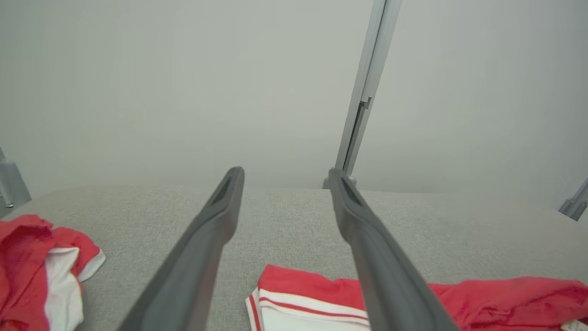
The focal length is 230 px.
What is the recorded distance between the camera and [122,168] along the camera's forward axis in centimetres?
64.6

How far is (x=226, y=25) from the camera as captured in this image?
1.700 ft

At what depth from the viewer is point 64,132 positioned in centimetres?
58.0

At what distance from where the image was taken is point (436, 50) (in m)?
0.59

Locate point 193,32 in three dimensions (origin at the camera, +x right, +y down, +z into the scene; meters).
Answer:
(-0.235, -0.299, 0.517)

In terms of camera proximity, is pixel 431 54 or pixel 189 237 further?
pixel 431 54

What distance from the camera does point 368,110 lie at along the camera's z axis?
65.3 centimetres

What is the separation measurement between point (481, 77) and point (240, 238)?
78.9 centimetres

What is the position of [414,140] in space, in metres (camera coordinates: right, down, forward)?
(0.385, -0.062, 0.713)

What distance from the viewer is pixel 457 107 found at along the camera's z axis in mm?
674

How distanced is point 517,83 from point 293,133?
70.6 centimetres

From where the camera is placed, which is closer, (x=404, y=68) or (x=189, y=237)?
(x=189, y=237)

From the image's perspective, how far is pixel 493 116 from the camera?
698 mm

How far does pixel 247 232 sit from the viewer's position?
1.001ft

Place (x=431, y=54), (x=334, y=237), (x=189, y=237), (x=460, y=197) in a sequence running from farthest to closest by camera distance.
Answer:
(x=431, y=54) > (x=460, y=197) > (x=334, y=237) > (x=189, y=237)

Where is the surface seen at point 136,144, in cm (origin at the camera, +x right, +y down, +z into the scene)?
(-44.2, -4.6, 61.9)

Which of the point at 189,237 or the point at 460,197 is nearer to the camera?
the point at 189,237

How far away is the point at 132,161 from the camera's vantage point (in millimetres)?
639

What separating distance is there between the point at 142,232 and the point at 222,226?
0.28 meters

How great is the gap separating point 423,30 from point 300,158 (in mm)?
476

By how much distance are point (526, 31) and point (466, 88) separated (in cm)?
21.7

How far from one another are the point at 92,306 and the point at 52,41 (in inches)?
24.73

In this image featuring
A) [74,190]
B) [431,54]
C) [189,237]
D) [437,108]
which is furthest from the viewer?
[437,108]
